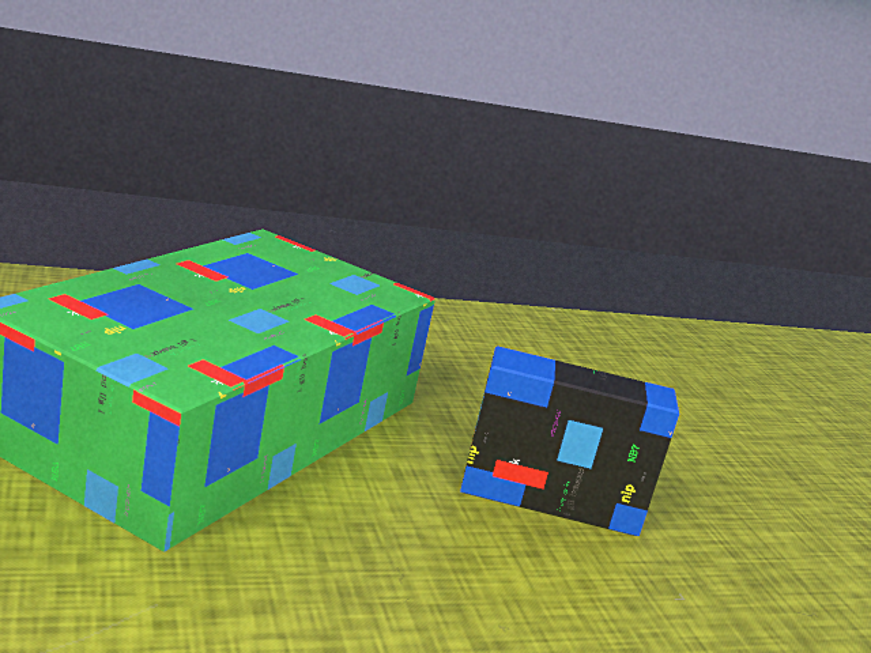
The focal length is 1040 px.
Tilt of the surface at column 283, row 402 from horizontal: 90 deg
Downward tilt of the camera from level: 22 deg
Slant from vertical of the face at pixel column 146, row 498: 0 deg
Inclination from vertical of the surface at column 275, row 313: 90 deg
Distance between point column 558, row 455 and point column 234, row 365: 4 inches
